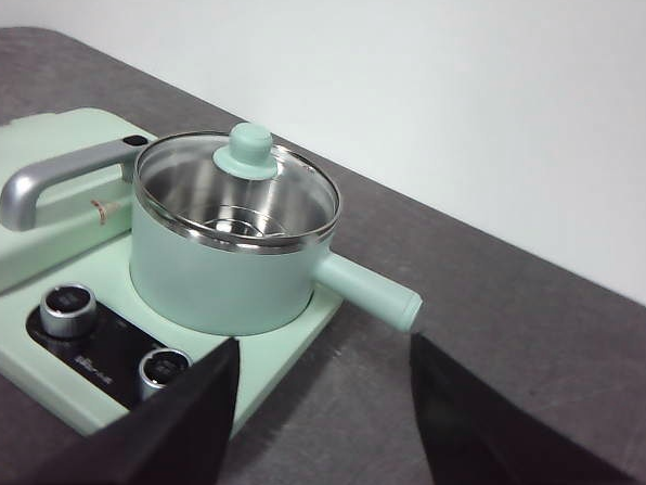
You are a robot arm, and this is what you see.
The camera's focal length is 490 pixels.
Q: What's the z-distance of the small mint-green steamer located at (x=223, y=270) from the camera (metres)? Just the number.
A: 0.328
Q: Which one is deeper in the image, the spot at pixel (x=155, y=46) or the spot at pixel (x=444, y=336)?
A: spot at pixel (x=155, y=46)
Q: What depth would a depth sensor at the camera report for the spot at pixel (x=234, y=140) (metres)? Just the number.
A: 0.349
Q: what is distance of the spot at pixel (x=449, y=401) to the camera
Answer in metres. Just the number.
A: 0.092
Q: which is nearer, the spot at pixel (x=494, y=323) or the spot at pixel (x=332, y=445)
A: spot at pixel (x=332, y=445)
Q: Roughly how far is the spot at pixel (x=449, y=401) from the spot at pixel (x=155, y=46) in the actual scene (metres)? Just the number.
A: 0.923
